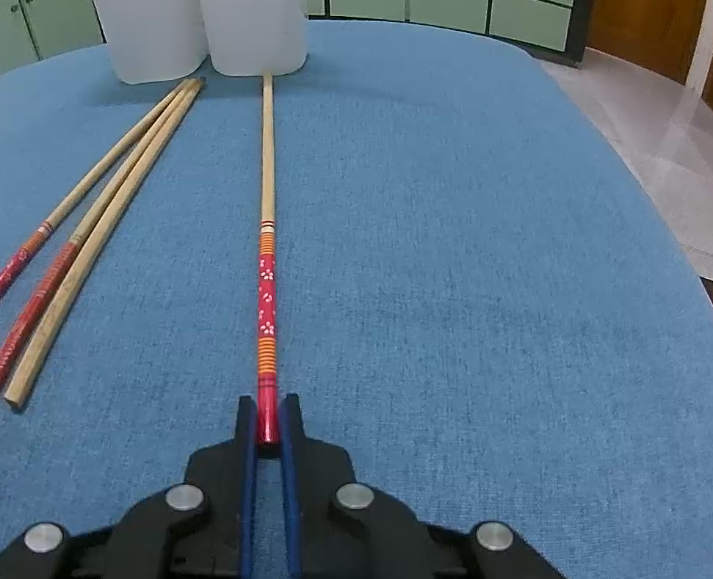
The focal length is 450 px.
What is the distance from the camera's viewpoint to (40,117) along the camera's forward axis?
0.250 meters

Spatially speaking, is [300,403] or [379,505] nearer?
[379,505]

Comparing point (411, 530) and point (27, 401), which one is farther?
point (27, 401)

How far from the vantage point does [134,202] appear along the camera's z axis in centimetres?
18.2

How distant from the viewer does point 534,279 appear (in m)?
0.165

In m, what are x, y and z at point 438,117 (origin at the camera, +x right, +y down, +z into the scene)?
(0.050, -0.097, 0.242)

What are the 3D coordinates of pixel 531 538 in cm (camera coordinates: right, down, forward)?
(5.1, 6.6, 10.4)

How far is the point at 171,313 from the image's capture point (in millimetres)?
144

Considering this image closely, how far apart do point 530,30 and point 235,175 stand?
80.03 inches

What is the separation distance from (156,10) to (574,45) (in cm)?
204.7

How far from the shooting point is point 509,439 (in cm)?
12.3

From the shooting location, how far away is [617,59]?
2024 mm

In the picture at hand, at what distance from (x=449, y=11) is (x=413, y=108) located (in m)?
1.882

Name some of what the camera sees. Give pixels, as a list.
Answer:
- tiled floor (706, 152)

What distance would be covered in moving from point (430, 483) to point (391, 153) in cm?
15.4

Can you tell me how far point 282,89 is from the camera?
0.849ft

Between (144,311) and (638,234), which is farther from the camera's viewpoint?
(638,234)

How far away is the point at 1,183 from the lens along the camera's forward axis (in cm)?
19.6
